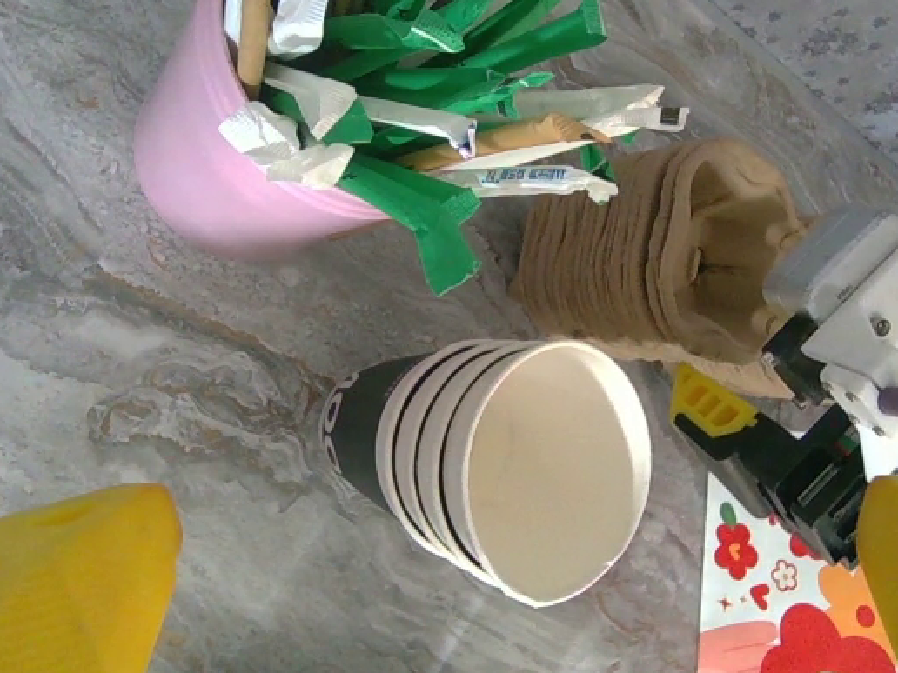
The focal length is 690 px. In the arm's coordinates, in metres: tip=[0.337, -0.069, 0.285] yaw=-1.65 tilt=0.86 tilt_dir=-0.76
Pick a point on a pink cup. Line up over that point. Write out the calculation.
Pink cup: pixel (207, 190)
Where the gripper would land: (166, 424)
Gap right in the picture ≈ -0.006 m (measured in the arm's xy plane; from this camera angle, the point appears right of the landing spot)
Gap up in the picture ≈ 0.090 m
Picture right, in the arm's axes = (cos(yaw), sin(yaw)) = (cos(-1.65), sin(-1.65)) = (-0.079, -0.997)
Picture up, in the arm's axes = (-sin(yaw), cos(yaw)) = (0.997, -0.079)
Move = gap right * picture right + gap up * picture up = -0.006 * (-0.079, -0.997) + 0.090 * (0.997, -0.079) = (0.090, -0.001) m
New position = tip + move = (0.337, -0.069) + (0.090, -0.001) = (0.427, -0.070) m
Distance to move = sqrt(0.090^2 + (-0.001)^2) = 0.090 m
Lined up before the move (within 0.02 m)? 0.090 >= 0.02, so no
